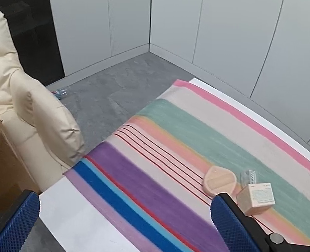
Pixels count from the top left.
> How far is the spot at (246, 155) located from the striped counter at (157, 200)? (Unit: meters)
0.230 meters.
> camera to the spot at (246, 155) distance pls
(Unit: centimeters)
43.3 centimeters.
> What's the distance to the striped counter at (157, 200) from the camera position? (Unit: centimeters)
34.6 centimeters.
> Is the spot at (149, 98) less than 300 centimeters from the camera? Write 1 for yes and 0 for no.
1
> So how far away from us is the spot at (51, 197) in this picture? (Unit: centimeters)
32.4 centimeters.
